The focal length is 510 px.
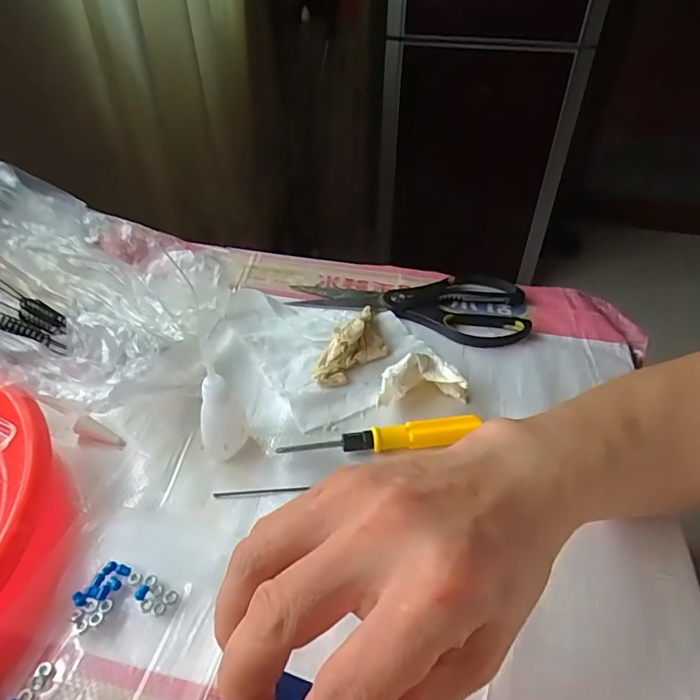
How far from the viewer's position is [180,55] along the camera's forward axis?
1060mm

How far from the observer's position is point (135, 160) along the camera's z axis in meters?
1.13

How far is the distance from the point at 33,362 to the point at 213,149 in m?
1.03

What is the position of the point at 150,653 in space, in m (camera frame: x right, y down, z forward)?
(-0.102, 0.156, 0.263)

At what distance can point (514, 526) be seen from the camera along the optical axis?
17.7 centimetres

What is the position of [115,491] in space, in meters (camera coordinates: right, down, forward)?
(-0.155, 0.093, 0.337)

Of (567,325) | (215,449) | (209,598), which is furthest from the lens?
(567,325)

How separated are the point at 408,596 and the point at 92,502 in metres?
0.26

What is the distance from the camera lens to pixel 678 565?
0.968 feet

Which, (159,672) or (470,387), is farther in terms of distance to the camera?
(470,387)

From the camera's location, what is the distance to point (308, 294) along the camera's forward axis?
50.2 centimetres

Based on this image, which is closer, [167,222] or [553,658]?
[553,658]

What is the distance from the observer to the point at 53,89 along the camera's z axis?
1008mm

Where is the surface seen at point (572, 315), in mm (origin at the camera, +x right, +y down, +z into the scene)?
(212, -33, 488)

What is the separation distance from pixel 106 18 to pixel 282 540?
3.433ft

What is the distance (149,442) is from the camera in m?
0.37

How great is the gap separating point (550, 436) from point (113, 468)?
0.28m

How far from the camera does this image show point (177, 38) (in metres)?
1.04

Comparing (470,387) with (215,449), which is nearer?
(215,449)

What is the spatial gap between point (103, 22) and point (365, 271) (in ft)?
2.49

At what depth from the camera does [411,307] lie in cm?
47.7

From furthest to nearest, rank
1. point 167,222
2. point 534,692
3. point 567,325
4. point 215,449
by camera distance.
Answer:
point 167,222
point 567,325
point 215,449
point 534,692

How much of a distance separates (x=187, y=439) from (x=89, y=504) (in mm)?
72
